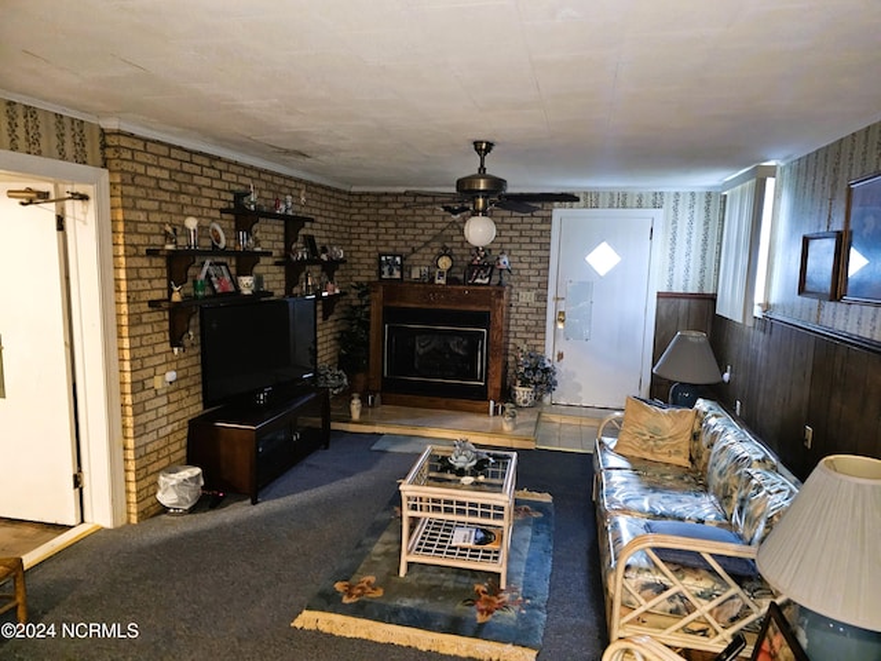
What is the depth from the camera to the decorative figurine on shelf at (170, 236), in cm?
359.0
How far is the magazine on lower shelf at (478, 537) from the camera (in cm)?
309.8
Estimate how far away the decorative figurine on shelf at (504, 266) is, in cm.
604.3
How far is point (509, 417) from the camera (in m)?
5.285
